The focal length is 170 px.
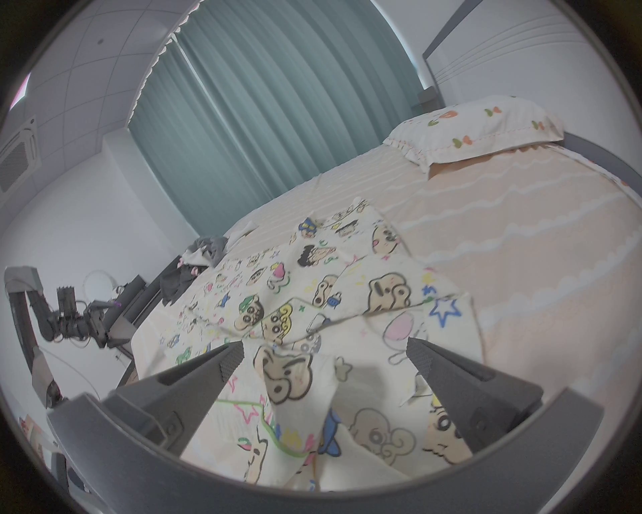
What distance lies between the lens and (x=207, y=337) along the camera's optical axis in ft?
0.778

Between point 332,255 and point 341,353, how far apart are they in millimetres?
138

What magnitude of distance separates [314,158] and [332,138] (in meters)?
0.240

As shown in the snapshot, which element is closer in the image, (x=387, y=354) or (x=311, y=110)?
(x=387, y=354)

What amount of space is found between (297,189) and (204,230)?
1.929 m

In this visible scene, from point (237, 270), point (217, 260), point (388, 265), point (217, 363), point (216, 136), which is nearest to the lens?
point (217, 363)

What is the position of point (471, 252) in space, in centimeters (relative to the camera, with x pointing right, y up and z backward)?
(14.7, 0.5, -13.6)

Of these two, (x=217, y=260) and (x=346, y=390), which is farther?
(x=217, y=260)

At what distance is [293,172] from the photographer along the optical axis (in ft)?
4.975

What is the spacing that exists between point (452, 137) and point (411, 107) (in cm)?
129.5

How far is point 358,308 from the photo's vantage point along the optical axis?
0.486 feet

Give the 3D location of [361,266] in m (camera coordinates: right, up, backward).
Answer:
(0.043, -0.009, -0.178)

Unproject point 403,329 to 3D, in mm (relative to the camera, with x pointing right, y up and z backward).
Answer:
(64, -55, -120)

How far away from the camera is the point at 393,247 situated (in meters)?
0.175

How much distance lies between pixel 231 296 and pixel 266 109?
1.640 meters

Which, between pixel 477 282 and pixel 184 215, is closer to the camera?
pixel 477 282

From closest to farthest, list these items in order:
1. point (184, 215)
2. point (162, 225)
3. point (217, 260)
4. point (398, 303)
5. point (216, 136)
point (398, 303), point (217, 260), point (216, 136), point (162, 225), point (184, 215)

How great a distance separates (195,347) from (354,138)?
1592 millimetres

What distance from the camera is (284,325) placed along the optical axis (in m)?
0.186

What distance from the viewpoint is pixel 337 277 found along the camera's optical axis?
0.199m

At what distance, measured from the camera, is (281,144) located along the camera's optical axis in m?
1.372

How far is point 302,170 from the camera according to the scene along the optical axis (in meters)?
1.485

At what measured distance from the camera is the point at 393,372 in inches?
3.96
